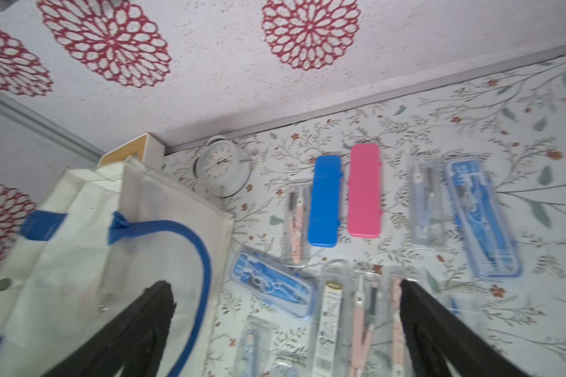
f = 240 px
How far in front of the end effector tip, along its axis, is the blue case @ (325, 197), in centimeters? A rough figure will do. Roughly 29 cm.
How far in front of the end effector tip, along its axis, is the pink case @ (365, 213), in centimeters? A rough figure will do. Roughly 25 cm.
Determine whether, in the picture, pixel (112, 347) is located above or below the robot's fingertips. Below.
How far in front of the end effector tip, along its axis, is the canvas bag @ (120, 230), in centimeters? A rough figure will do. Roughly 14 cm.
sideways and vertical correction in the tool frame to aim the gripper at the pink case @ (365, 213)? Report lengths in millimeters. Right 126 mm, then down 150 mm.
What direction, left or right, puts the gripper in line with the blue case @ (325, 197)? Right.
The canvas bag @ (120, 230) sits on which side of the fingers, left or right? Left.
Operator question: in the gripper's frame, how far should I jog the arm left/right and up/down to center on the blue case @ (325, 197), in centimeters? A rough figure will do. Right 7 cm, then down 15 cm.
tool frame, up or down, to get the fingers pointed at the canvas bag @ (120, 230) Down.
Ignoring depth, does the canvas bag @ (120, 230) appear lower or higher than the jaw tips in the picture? Higher.
